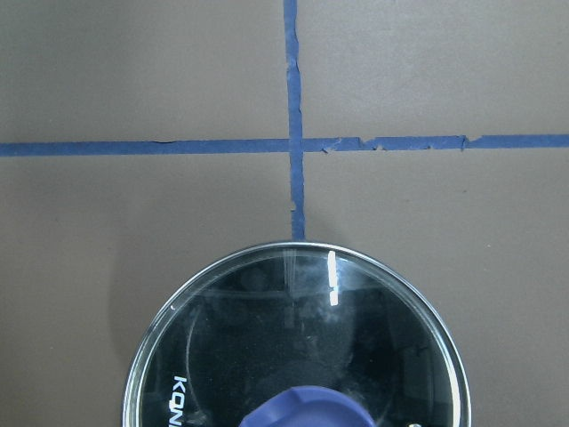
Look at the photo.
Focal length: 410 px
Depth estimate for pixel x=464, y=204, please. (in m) 0.308 m
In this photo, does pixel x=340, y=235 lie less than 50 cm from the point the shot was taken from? yes
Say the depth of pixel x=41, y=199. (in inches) 11.8 in
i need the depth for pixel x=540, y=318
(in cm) 30.6 cm
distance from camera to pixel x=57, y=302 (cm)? 29.7 cm
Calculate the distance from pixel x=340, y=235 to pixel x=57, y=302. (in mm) 210 mm
